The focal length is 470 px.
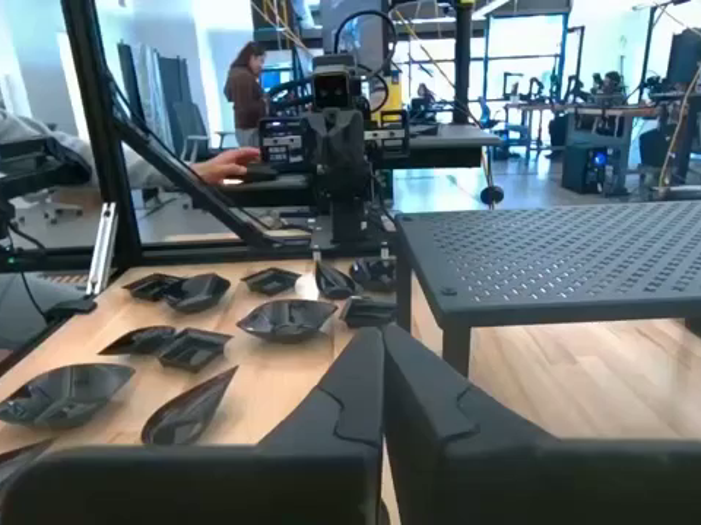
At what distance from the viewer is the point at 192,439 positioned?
353 millimetres

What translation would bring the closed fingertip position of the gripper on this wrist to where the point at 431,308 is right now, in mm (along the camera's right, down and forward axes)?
(39, 7, 163)

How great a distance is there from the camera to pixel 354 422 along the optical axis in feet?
0.206

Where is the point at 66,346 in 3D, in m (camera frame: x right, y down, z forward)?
(-0.316, 0.093, 0.514)

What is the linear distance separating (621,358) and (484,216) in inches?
7.44

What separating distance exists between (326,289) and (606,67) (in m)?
5.039

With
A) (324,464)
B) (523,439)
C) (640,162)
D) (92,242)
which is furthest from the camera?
(640,162)

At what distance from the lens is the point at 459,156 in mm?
1063

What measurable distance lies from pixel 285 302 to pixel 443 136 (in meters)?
0.702

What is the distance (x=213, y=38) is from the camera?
4.222m

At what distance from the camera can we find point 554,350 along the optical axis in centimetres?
47.1

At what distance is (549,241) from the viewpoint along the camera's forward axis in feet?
1.188

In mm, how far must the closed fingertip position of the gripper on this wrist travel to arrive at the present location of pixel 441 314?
151

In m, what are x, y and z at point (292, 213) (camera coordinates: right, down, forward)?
(-0.129, -0.109, 1.057)

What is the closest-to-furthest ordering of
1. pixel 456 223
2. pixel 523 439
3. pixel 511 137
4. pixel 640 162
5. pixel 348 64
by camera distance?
1. pixel 523 439
2. pixel 456 223
3. pixel 348 64
4. pixel 640 162
5. pixel 511 137

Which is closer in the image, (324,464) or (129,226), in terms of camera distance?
(324,464)

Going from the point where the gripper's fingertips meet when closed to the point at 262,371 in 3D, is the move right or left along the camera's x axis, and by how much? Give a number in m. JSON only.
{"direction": "left", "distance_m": 0.093}

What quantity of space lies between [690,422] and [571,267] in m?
0.175

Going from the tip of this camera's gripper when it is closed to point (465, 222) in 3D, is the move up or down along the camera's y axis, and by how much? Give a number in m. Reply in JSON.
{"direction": "up", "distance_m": 0.054}

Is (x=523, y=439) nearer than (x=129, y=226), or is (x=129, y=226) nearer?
(x=523, y=439)

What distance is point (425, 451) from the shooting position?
7.0cm

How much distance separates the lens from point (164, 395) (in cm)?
42.0

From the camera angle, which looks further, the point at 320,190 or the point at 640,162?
the point at 640,162

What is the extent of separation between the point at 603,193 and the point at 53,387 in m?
4.704

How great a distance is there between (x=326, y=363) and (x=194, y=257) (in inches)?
15.55

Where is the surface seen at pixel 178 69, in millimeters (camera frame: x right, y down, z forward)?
(-1509, -1700, 4114)

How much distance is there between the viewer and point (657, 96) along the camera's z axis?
4.087 m
